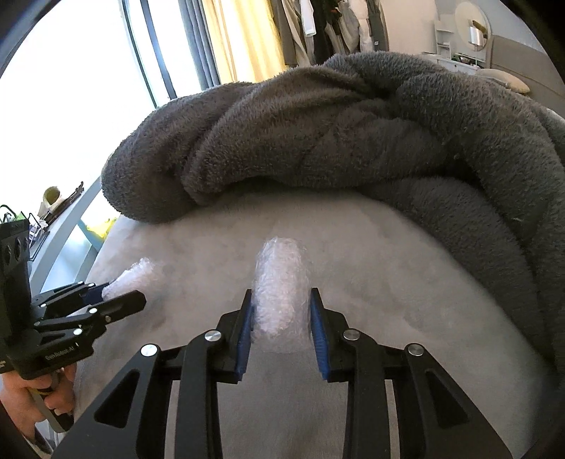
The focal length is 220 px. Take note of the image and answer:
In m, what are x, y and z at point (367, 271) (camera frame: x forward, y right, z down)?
(0.175, 0.073, 0.028)

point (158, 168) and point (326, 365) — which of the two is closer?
point (326, 365)

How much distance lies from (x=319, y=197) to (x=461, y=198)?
6.37 inches

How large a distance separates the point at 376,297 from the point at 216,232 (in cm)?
17.9

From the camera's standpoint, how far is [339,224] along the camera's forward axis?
0.721ft

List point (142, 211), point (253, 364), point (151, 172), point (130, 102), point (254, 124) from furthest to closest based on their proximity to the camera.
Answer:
point (130, 102) > point (142, 211) > point (151, 172) > point (254, 124) > point (253, 364)

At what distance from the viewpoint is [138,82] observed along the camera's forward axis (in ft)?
4.32

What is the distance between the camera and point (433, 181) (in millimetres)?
171

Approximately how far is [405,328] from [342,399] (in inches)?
2.71

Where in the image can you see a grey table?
[59,226]

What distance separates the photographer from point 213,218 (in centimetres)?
25.7

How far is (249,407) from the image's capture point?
0.11 m

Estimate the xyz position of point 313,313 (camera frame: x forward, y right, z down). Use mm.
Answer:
(101, 15, 37)

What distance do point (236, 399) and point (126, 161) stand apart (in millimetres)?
254

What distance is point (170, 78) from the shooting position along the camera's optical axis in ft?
4.84

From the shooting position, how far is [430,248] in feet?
0.58

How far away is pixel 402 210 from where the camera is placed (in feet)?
0.66

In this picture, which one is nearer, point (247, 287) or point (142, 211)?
point (247, 287)
